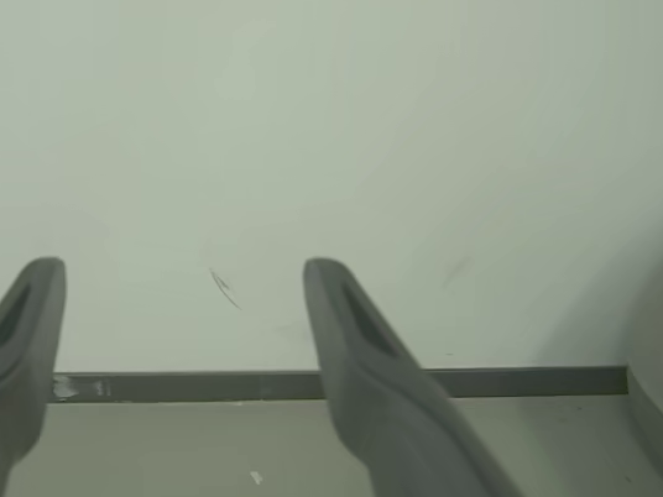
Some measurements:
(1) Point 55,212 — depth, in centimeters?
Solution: 59.3 centimeters
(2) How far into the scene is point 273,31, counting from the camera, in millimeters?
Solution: 533 millimeters
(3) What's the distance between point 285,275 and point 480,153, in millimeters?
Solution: 235 millimeters
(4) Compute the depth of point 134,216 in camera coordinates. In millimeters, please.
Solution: 612 millimeters
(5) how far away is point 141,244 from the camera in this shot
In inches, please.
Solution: 24.8 inches
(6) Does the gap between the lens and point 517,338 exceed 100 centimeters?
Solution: No
